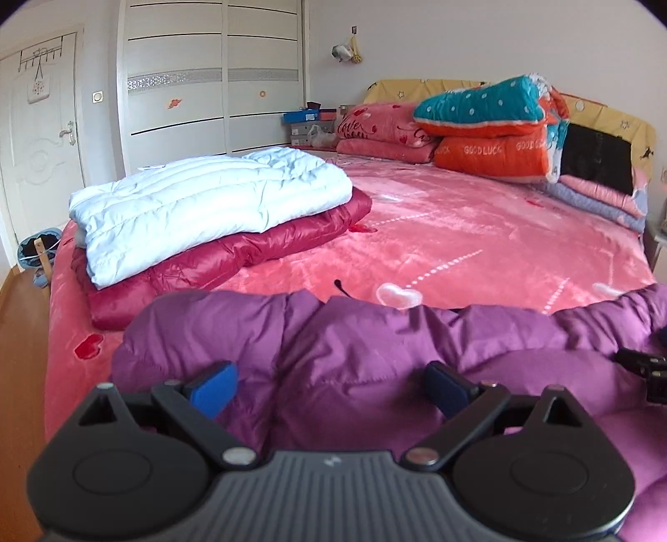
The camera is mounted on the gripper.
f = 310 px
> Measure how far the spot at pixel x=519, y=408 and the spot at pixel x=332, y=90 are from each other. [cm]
Around 263.9 cm
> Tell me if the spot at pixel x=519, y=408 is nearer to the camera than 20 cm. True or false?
True
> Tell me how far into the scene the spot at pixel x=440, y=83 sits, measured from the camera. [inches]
Around 58.5 in
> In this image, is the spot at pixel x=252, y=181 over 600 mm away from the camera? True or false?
False
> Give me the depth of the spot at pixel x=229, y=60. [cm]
Around 174.8 cm
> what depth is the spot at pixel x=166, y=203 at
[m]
Around 0.321 m
